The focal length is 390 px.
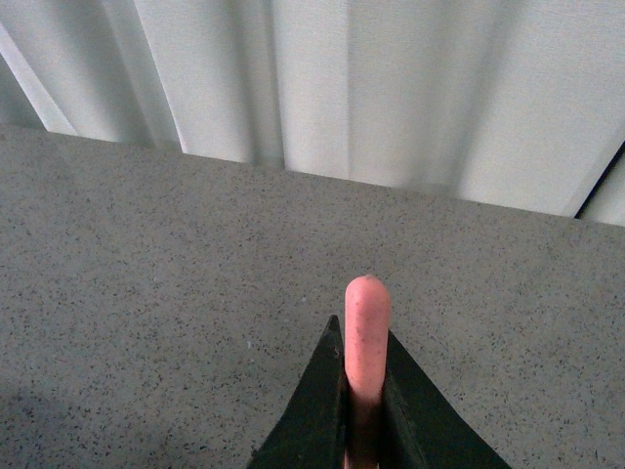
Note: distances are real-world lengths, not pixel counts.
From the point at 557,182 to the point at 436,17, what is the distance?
188 mm

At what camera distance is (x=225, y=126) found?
42.6 cm

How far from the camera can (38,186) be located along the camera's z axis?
43.3 centimetres

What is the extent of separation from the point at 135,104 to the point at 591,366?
0.545 m

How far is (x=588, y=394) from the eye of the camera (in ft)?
0.867

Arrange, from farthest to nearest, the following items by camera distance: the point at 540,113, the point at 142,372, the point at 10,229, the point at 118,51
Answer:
the point at 118,51 → the point at 10,229 → the point at 540,113 → the point at 142,372

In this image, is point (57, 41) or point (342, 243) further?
point (57, 41)

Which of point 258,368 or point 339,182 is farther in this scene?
point 339,182

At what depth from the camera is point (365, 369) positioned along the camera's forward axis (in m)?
0.074

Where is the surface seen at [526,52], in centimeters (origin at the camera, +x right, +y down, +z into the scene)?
(16.1, -14.1, 29.0)

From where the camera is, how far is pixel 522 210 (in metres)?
0.387

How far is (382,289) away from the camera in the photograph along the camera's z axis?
0.072 meters

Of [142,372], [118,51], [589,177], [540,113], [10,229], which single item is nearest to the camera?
[142,372]

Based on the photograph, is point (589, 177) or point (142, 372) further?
point (589, 177)

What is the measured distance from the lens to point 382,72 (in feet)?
1.107

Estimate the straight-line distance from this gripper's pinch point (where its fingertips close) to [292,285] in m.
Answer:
0.233

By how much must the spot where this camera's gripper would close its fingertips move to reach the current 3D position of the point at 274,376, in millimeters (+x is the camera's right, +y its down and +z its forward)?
(-35, 75, 177)

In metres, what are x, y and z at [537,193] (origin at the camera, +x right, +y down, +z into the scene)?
(0.220, -0.045, 0.378)

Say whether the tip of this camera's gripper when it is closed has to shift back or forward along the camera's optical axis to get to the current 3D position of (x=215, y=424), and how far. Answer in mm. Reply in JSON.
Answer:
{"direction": "forward", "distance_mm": 155}

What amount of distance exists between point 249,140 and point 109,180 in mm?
164

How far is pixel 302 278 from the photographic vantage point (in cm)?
33.6

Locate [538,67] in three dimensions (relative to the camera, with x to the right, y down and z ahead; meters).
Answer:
(0.173, -0.131, 0.295)

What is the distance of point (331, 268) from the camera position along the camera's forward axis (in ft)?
1.125

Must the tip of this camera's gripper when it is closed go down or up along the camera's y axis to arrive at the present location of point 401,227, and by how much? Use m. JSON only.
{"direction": "up", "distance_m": 0.034}

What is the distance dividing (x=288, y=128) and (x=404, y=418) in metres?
0.379

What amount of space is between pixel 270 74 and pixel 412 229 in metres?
0.213

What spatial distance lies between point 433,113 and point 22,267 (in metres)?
0.412
